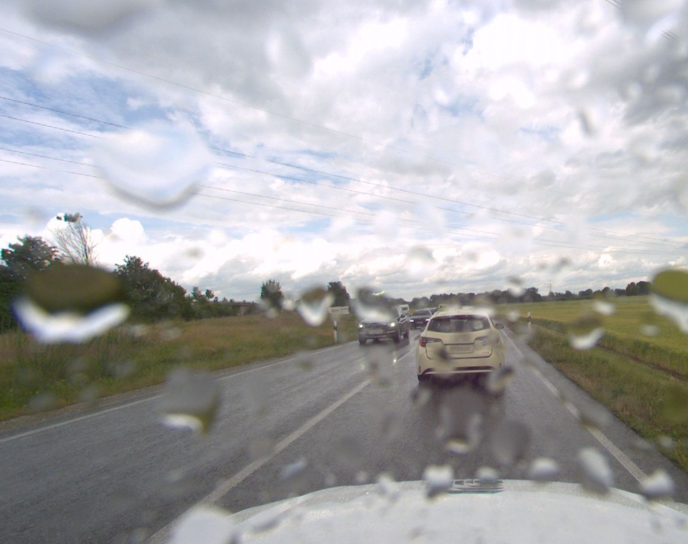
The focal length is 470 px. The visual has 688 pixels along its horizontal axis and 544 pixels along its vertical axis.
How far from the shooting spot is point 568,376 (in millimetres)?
8589

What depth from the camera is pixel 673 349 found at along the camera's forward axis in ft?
39.5

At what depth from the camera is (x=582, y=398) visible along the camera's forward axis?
658cm

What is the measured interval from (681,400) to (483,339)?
11.2ft

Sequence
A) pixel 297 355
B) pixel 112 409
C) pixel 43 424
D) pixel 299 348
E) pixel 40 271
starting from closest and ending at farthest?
pixel 43 424, pixel 112 409, pixel 297 355, pixel 299 348, pixel 40 271

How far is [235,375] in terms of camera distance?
12162 mm

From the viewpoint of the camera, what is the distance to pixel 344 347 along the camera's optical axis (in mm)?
19767

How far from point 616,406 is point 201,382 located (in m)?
8.75

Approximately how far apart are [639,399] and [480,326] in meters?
3.05

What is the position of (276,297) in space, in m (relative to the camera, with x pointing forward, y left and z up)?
(70.45, 8.49, -3.66)

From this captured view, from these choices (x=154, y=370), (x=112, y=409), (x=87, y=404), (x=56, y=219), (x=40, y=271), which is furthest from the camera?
(x=56, y=219)

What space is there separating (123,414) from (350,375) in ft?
14.6

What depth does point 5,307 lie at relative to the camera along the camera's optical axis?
66316 millimetres

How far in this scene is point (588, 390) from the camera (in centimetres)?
710

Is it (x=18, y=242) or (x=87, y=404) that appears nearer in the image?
(x=87, y=404)

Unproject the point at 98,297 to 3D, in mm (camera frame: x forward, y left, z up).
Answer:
(86444, 37135, -4309)

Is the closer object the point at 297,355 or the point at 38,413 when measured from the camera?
the point at 38,413

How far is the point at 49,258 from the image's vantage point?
8024 cm

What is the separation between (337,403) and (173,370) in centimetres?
726

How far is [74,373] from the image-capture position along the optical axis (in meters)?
13.7

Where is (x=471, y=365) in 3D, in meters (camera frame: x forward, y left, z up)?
(8.03, -2.32, -1.67)

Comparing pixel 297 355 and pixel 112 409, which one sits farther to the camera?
pixel 297 355

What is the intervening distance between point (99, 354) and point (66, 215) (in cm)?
8598
